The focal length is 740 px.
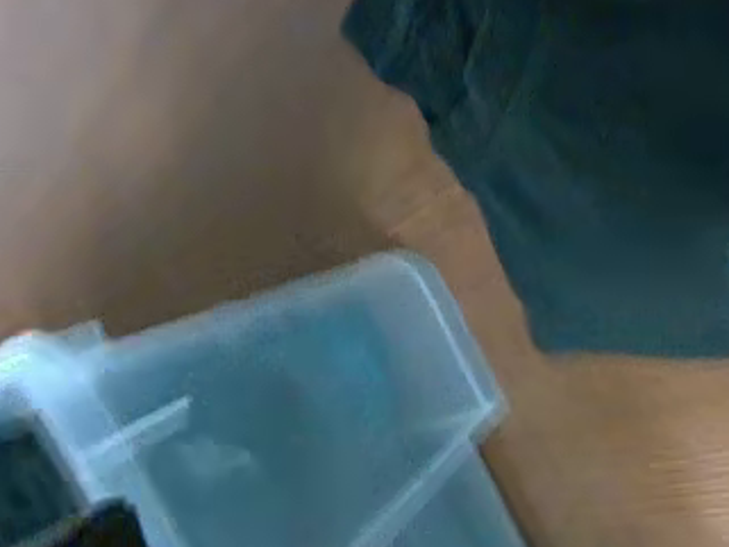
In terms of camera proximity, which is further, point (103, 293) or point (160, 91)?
point (103, 293)

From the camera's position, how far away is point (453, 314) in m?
0.271

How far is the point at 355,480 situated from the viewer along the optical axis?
0.726 feet

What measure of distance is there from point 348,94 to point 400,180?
3.7cm

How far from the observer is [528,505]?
27.9 cm

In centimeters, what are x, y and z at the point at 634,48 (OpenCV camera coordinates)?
(5.7, -4.8, 14.8)

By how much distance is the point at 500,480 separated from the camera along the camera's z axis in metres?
0.285

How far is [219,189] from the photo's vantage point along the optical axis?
0.359 m

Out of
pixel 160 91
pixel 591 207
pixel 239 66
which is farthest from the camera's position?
pixel 160 91

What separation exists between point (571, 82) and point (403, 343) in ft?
0.397

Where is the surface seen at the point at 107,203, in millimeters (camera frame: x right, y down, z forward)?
(-142, -40, 450)

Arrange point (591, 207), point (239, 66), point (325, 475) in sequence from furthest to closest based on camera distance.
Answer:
point (239, 66), point (325, 475), point (591, 207)

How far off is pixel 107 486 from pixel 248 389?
0.045 metres

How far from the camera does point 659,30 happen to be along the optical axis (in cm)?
14.3

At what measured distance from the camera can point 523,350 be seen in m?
0.255

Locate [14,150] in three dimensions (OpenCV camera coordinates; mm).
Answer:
(-221, -79, 521)

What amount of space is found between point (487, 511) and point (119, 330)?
0.315 metres

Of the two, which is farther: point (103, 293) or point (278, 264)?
point (103, 293)

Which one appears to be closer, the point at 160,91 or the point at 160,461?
the point at 160,461

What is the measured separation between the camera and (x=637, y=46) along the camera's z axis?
148 millimetres

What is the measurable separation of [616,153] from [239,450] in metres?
0.120

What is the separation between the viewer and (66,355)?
0.181 metres

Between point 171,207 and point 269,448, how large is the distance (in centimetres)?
22.2
